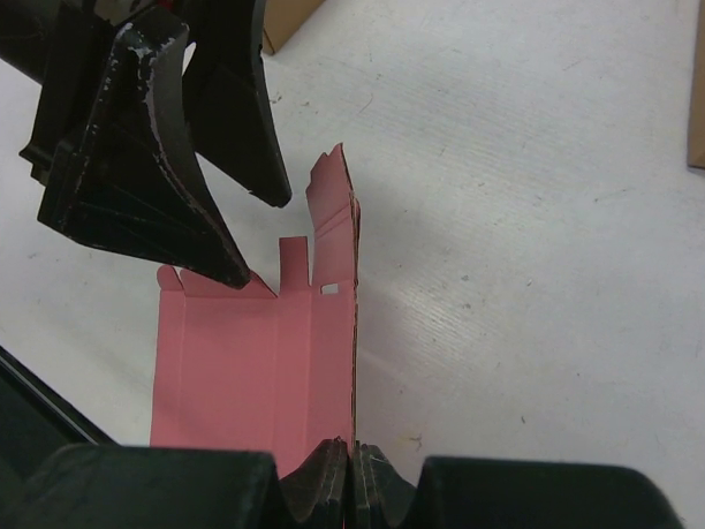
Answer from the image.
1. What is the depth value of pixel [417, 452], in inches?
10
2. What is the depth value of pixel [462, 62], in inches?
11
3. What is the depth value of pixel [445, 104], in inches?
11
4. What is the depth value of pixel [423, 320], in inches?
11
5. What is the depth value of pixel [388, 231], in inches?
11
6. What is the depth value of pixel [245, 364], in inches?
10
